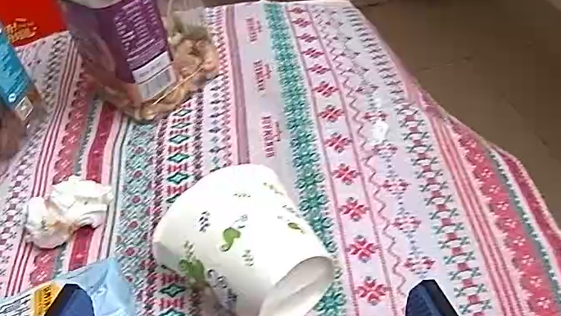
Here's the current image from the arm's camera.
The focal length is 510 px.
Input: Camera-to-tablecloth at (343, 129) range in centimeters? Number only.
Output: 35.8
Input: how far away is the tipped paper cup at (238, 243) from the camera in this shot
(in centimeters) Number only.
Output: 25.4
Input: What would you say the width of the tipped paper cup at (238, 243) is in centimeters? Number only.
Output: 9.7
